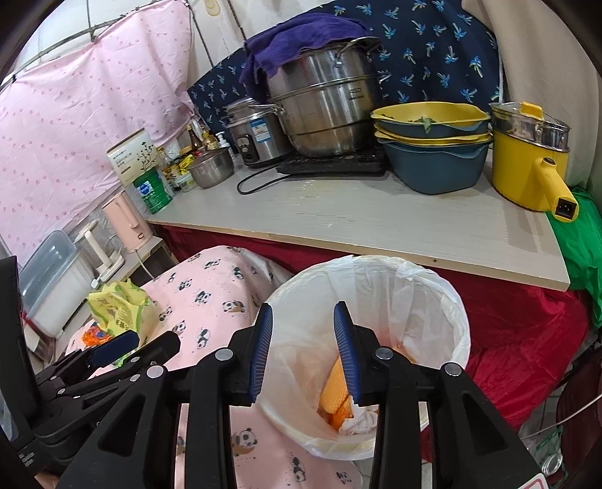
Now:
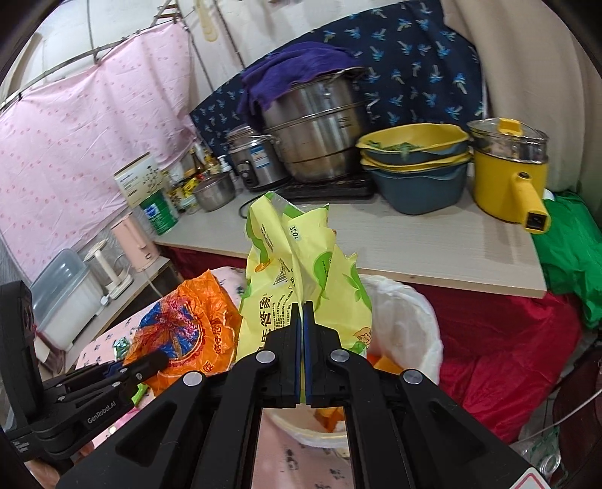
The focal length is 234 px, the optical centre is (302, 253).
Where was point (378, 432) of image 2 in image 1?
on the gripper
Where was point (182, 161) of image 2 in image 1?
[179, 138]
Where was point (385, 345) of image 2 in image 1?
[396, 335]
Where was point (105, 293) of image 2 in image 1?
[96, 276]
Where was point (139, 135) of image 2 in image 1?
[134, 112]
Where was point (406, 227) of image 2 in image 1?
[423, 206]
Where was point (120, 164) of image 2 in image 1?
[114, 141]
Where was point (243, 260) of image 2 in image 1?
[241, 238]
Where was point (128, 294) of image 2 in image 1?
[119, 276]
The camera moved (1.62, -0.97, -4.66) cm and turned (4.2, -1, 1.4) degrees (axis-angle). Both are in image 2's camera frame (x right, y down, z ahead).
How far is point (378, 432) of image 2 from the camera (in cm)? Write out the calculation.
Match in image 1: it moves with the camera, so can't triangulate
Estimated depth ≈ 4.5 cm
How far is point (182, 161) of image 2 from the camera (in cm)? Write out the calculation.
Match in image 1: (179, 138)
Lens distortion: too large to triangulate
Estimated depth ≈ 120.3 cm
